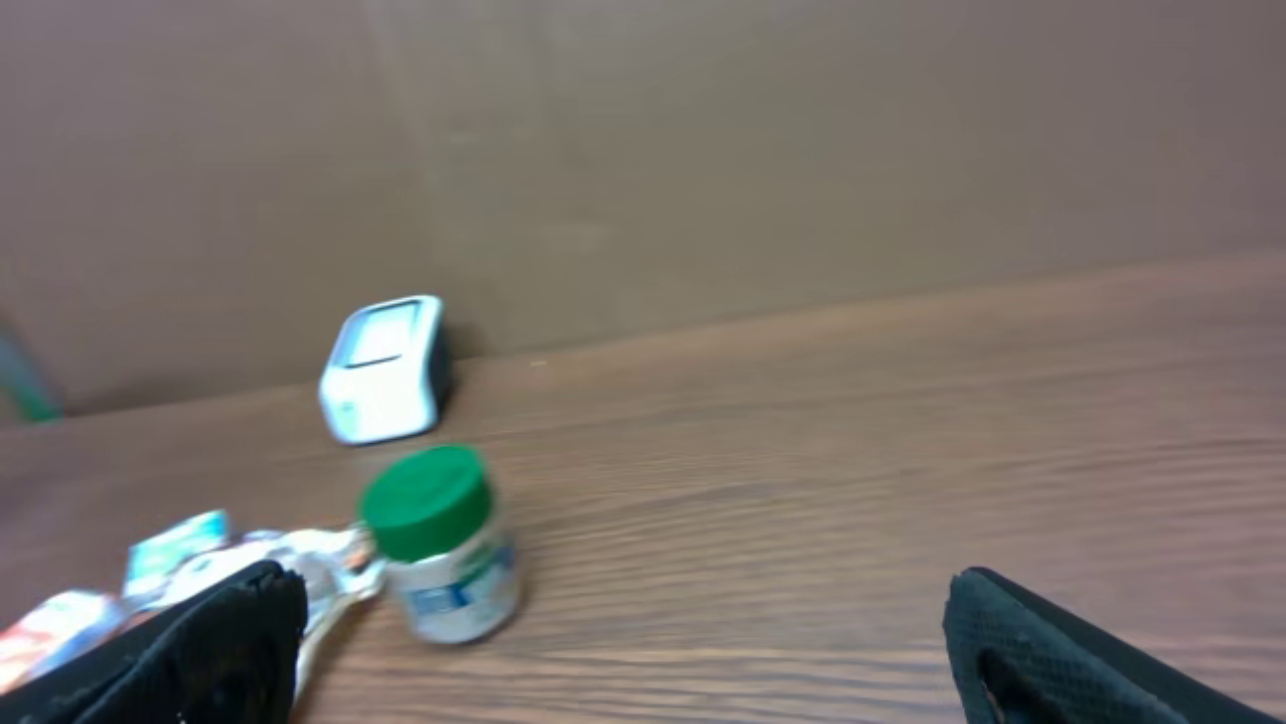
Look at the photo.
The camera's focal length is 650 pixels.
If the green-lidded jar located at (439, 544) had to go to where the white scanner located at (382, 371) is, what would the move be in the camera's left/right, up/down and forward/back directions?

12.0 cm to the left, 7.8 cm up, 23.9 cm forward

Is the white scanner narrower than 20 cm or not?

Yes

